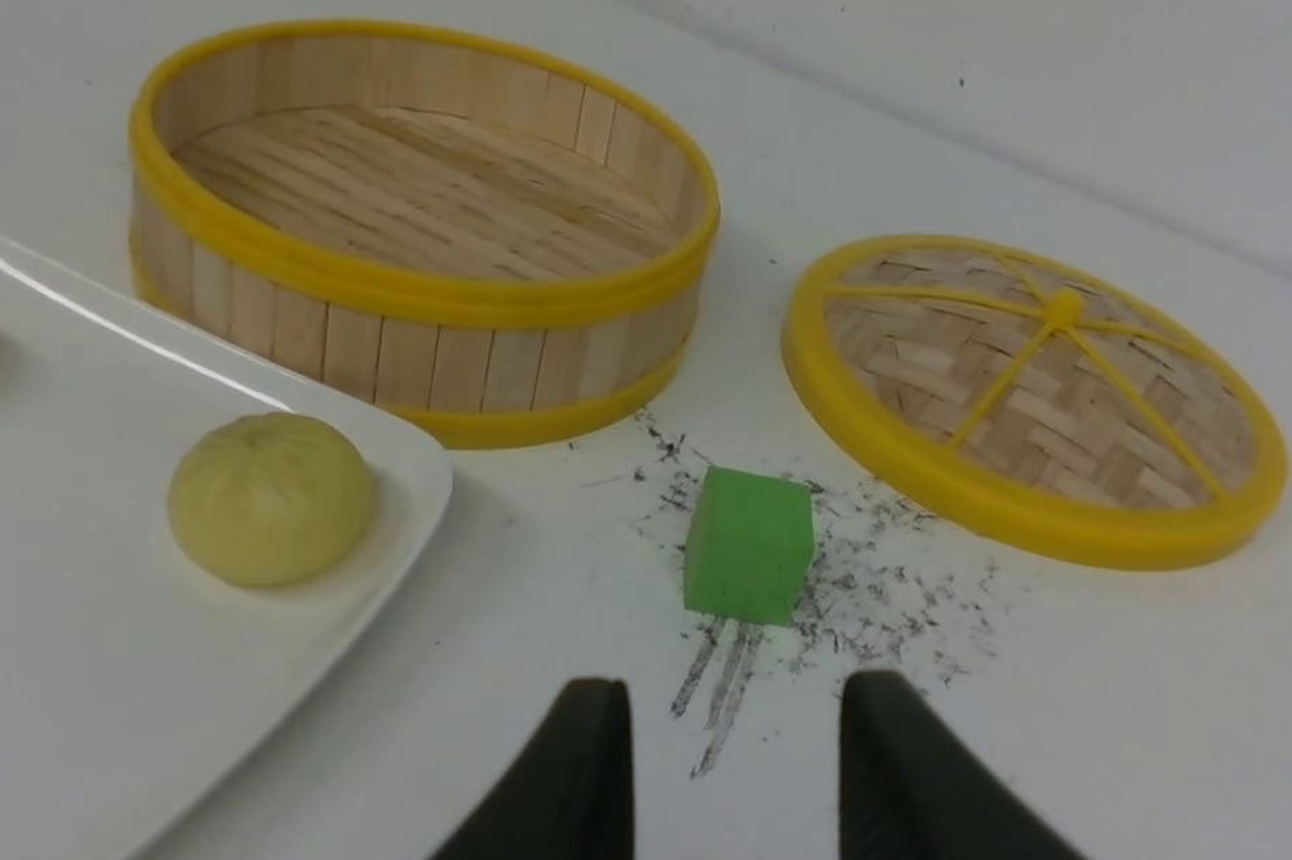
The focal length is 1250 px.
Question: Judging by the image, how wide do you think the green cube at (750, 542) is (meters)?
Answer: Maybe 0.041 meters.

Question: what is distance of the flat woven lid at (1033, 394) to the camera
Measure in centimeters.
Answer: It's 49.9 centimeters away.

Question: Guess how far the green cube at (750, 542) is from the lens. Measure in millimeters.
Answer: I'd say 387 millimeters.

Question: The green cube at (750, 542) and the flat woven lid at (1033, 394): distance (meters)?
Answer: My estimate is 0.171 meters.

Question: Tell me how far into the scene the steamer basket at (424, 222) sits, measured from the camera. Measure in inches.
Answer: About 20.0 inches.

